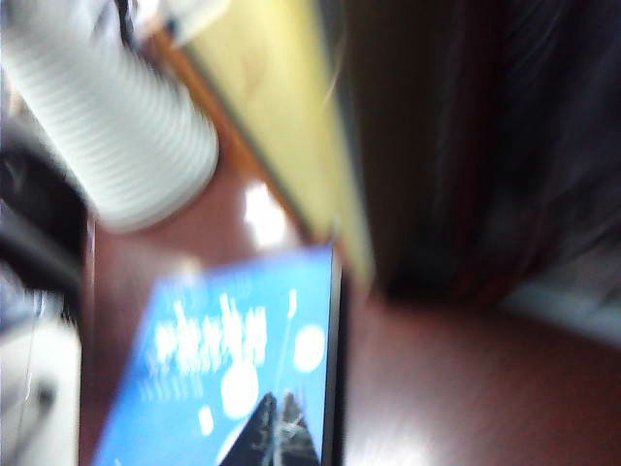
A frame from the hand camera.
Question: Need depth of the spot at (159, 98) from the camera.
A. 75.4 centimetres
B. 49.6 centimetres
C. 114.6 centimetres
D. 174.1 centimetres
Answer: B

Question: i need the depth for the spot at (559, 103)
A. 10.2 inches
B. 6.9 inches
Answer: B

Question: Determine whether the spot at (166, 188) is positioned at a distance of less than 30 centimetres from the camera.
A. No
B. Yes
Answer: A

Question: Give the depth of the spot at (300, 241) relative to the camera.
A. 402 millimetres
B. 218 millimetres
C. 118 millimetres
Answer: A

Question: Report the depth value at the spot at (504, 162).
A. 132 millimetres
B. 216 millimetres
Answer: B

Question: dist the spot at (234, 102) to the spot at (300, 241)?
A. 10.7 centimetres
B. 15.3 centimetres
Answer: B

